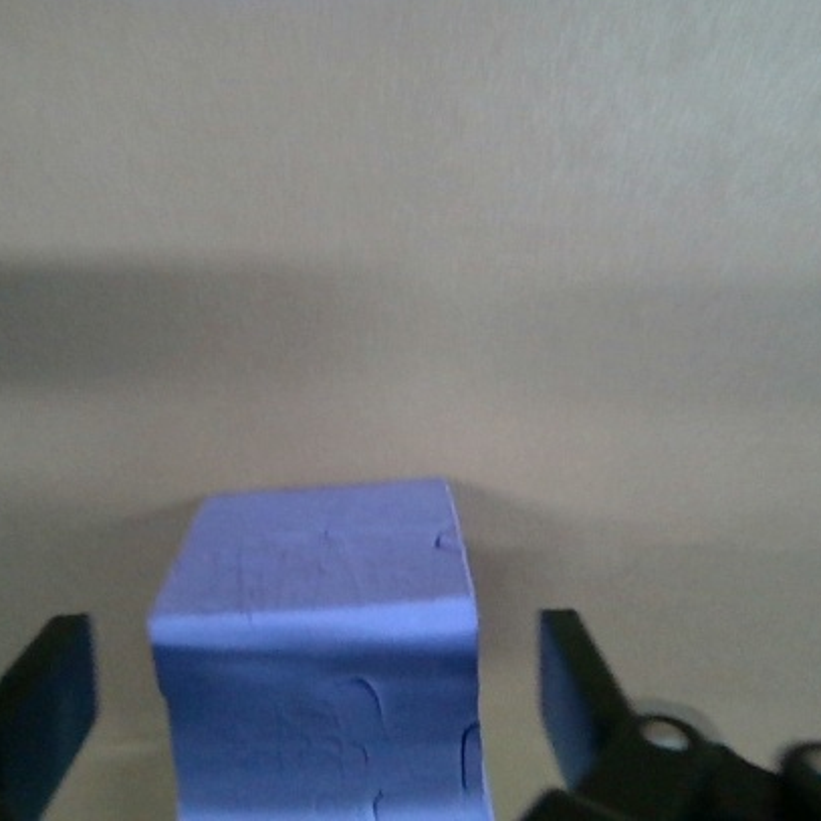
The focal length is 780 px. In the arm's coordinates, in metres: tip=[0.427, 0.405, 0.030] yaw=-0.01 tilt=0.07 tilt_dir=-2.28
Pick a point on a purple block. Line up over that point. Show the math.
Purple block: pixel (313, 620)
Spot straight below the gripper: (318, 624)
Gap right in the picture ≈ 0.003 m
Gap up in the picture ≈ 0.021 m
Picture right, in the arm's axes = (cos(yaw), sin(yaw)) = (cos(-0.01), sin(-0.01)) = (1.000, -0.010)
Picture up, in the arm's axes = (-sin(yaw), cos(yaw)) = (0.010, 1.000)
Move = gap right * picture right + gap up * picture up = 0.003 * (1.000, -0.010) + 0.021 * (0.010, 1.000) = (0.003, 0.021) m
Target = tip + move = (0.427, 0.405) + (0.003, 0.021) = (0.430, 0.426) m
Distance to move = sqrt(0.003^2 + 0.021^2) = 0.021 m
Already lined up (within 0.02 m)? 0.021 >= 0.02, so no
